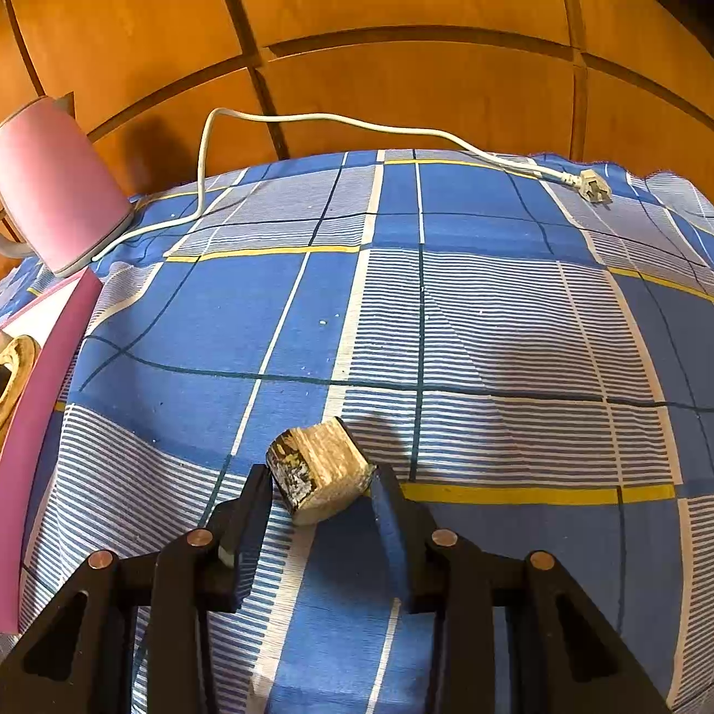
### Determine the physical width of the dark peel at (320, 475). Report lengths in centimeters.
2.9 centimeters

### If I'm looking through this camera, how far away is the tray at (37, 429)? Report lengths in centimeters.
16.0 centimeters

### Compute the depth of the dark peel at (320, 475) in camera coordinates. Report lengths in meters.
0.102 meters

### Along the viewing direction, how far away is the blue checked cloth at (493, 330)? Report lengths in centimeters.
15.2 centimeters

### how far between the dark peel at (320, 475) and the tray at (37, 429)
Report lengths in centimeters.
19.2 centimeters

